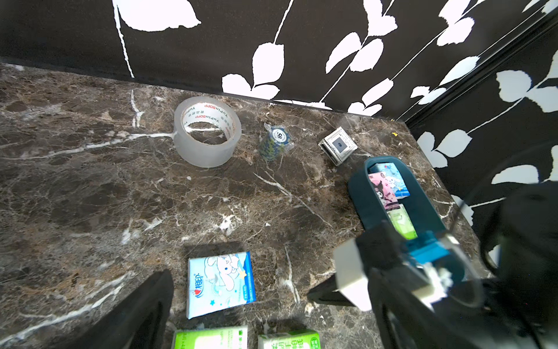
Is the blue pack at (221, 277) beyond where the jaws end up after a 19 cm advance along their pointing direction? no
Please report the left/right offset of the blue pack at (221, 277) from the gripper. Probably 6.0 cm to the left.
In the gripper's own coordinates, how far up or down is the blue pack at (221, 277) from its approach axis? The gripper should go 11.6 cm down.
